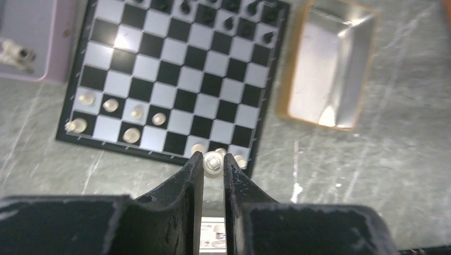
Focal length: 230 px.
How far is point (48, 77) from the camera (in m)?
0.27
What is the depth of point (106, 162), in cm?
33.1
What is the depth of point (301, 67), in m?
0.38
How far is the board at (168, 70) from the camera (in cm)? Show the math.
Actual size ≈ 27.6 cm
Edges: (76, 52), (270, 91)
Apparent size = √((270 − 76)² + (91 − 52)²) = 198 px
Depth = focal length × actual size / apparent size = 230 × 27.6 / 198 = 32.1 cm
